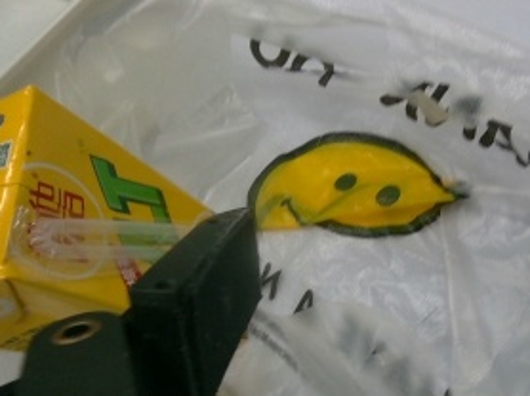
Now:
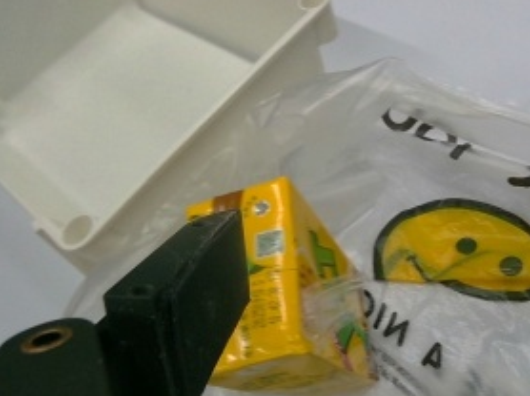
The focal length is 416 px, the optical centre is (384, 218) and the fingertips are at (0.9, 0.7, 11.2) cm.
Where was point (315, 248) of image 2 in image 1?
[107, 178]
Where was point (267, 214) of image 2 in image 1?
[2, 129]
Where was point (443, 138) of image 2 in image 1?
[319, 68]
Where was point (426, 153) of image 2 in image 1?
[302, 88]
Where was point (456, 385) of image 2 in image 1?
[329, 334]
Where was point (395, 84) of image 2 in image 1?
out of view
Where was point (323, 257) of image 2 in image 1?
[128, 192]
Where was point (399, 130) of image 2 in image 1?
[273, 67]
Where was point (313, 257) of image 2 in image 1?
[98, 186]
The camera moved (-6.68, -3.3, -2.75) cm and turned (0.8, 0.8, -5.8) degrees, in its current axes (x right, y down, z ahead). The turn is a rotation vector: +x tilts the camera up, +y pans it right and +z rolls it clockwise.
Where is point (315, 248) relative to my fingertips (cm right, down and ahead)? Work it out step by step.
Same point in image 1: (107, 178)
Lens distortion: small
Without the rotation = (107, 178) rotated by (-0.8, -0.8, 5.8) degrees = (104, 155)
Parallax in x = 104 - 315 = -211 px
Pixels from centre = 104 - 384 = -280 px
Depth = (focal length · move right - pixels from centre · move ahead) / parallax = (416 · (-6.68) - (-280) · (-2.75)) / (-211) = (-2778.88 - 770) / (-211) = -3548.88 / (-211) = 16.8 cm
Right of the camera = (x - centre x) · depth / focal length = (315 - 384) · 16.8 / 416 = -2.8 cm
Down from the camera = (y - centre y) · depth / focal length = (248 - 218) · 16.8 / 416 = 1.2 cm
Offset = (right, down, depth) - fingertips = (-2.8, 1.2, 16.8) - (0.9, 0.7, 11.2) = (-3.7, 0.5, 5.6) cm
Between the fingers? no
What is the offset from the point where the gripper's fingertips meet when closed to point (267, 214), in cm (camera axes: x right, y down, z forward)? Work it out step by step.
Same point in image 1: (2, 129)
Lens distortion: small
Without the rotation = (2, 129) rotated by (-0.8, -0.8, 5.8) degrees = (3, 95)
Parallax in x = 3 - 267 = -264 px
Pixels from centre = 3 - 384 = -381 px
Depth = (focal length · move right - pixels from centre · move ahead) / parallax = (416 · (-6.68) - (-381) · (-2.75)) / (-264) = (-2778.88 - 1047.75) / (-264) = -3826.63 / (-264) = 14.5 cm
Right of the camera = (x - centre x) · depth / focal length = (267 - 384) · 14.5 / 416 = -4.1 cm
Down from the camera = (y - centre y) · depth / focal length = (214 - 218) · 14.5 / 416 = -0.1 cm
Offset = (right, down, depth) - fingertips = (-4.1, -0.1, 14.5) - (0.9, 0.7, 11.2) = (-5.0, -0.8, 3.3) cm
Between the fingers? no
